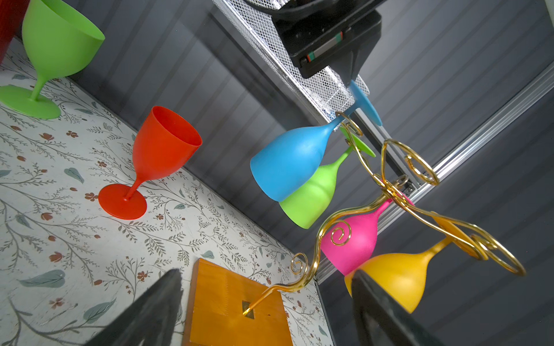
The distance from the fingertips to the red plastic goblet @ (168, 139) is 24 centimetres.
